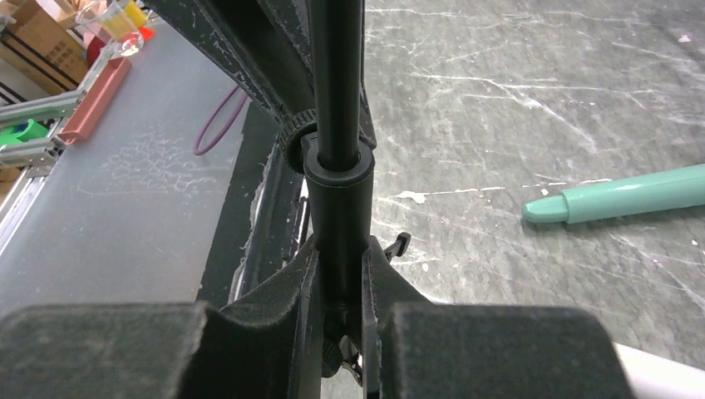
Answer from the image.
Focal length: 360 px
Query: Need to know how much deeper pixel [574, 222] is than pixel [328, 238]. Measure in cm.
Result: About 21.9 centimeters.
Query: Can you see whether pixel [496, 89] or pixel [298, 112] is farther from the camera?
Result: Pixel [496, 89].
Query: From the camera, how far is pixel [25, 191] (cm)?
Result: About 61.7 centimeters.
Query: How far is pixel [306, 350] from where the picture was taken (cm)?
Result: About 7.8 centimeters.
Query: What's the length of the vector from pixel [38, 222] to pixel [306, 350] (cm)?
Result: About 68.8 centimeters.
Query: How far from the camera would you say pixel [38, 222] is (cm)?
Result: About 56.0 centimeters.
